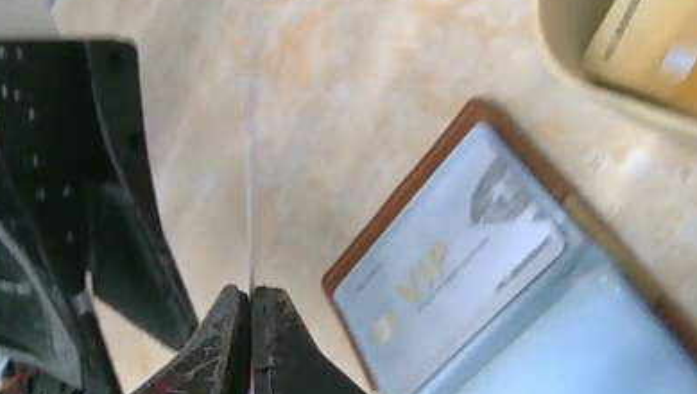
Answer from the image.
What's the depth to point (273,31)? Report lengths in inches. Point (273,31) sits about 16.1 inches away.
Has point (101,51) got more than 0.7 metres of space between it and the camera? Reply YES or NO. NO
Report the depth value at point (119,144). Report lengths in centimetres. Roughly 27.0 centimetres.
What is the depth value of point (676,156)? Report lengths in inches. 9.4 inches, roughly.
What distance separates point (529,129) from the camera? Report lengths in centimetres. Point (529,129) sits about 27.9 centimetres away.
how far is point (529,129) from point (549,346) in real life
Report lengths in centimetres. Roughly 7.9 centimetres.
